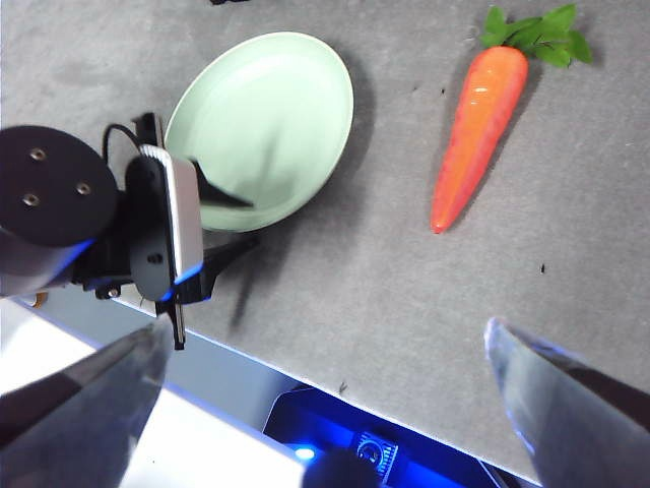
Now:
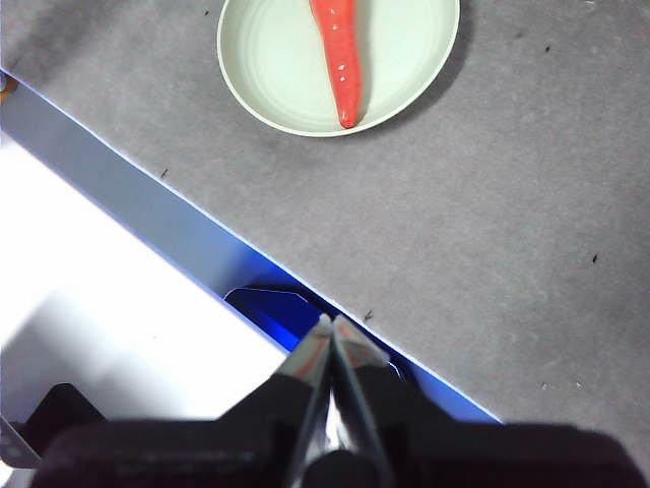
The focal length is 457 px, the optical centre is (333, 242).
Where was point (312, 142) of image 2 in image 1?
[260, 235]
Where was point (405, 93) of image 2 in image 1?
[327, 168]
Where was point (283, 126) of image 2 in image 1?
[230, 229]
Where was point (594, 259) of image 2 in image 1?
[543, 270]
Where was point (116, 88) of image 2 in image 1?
hidden
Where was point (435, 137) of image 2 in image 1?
[364, 199]
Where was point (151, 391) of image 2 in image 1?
out of view
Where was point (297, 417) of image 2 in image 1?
on the gripper
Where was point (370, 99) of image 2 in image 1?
[301, 182]
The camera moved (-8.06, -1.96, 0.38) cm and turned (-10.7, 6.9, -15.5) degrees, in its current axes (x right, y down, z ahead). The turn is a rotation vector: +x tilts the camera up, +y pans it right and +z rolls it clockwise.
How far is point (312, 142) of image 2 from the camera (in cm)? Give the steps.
Match in image 1: (260, 235)
Lens distortion: small
Without the rotation = (260, 235) rotated by (10.7, -6.9, 15.5) degrees = (217, 120)
Parallax in x = 217 − 312 = -95 px
Pixels from centre = 217 − 333 = -116 px
Depth = (focal length × move right − pixels from centre × move ahead) / parallax = (457 × (-8.06) − (-116) × 0.38) / (-95) = (-3683.42 − (-44.08)) / (-95) = -3639.34 / (-95) = 38.3 cm
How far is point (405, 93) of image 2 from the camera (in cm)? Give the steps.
Match in image 1: (327, 168)
Lens distortion: small
Without the rotation = (327, 168) rotated by (10.7, -6.9, 15.5) degrees = (304, 70)
Parallax in x = 304 − 405 = -101 px
Pixels from centre = 304 − 333 = -29 px
Depth = (focal length × move right − pixels from centre × move ahead) / parallax = (457 × (-8.06) − (-29) × 0.38) / (-101) = (-3683.42 − (-11.02)) / (-101) = -3672.4 / (-101) = 36.4 cm
